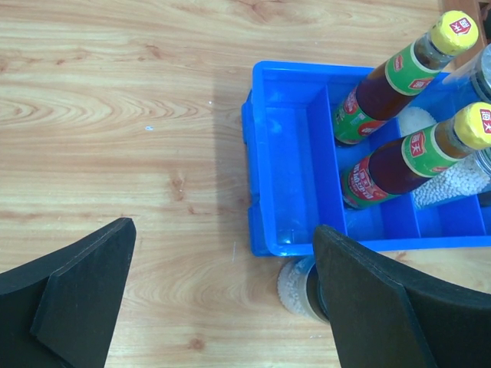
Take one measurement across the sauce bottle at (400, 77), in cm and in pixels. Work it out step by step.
True span ≈ 4.1 cm
Edge pixels: (386, 61), (416, 95)
Span in pixels = √((416 - 386)² + (95 - 61)²) = 45 px
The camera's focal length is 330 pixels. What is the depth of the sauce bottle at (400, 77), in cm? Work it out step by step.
Depth = focal length × true span / span in pixels = 330 × 4.1 / 45 = 30.1 cm
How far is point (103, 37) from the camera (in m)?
0.415
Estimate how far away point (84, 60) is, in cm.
40.3
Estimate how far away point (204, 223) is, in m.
0.376
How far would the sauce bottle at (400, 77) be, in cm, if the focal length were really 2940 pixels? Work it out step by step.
Depth = focal length × true span / span in pixels = 2940 × 4.1 / 45 = 267.9 cm
